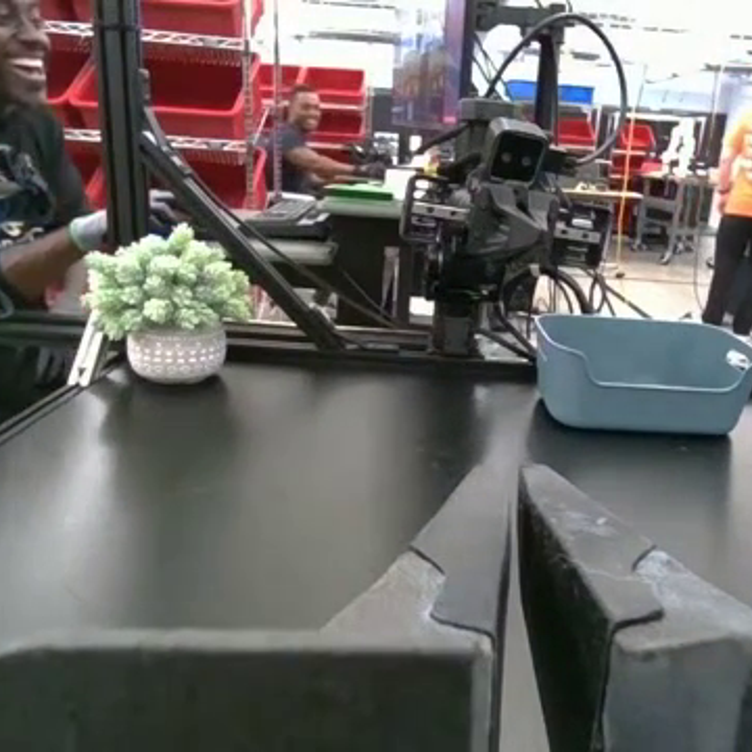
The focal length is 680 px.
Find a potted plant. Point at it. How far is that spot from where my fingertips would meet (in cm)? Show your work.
Where the fingertips would meet: pixel (505, 498), depth ≈ 10.9 cm
Potted plant: pixel (166, 293), depth ≈ 63.3 cm
Forward = object depth - fingertip depth = 63.3 - 10.9 = 52.4 cm
Right of the fingertips ≈ -26.8 cm
Down from the fingertips ≈ -10.3 cm
Distance = √(forward² + right² + down²) = √(52.4² + (-26.8)² + (-10.3)²) = 59.8 cm
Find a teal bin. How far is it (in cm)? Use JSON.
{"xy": [667, 389], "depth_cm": 62.6}
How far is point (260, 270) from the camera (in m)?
0.728
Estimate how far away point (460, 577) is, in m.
0.068
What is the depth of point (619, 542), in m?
0.076
